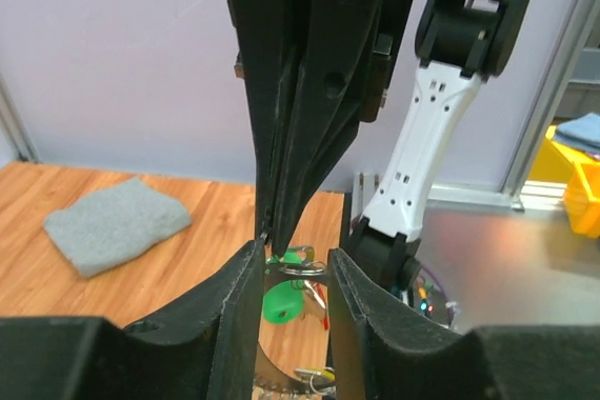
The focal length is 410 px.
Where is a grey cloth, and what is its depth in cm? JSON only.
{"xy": [118, 221], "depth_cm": 68.7}
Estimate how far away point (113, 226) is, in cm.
67.7
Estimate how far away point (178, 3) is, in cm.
67.3
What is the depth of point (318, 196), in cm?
77.5
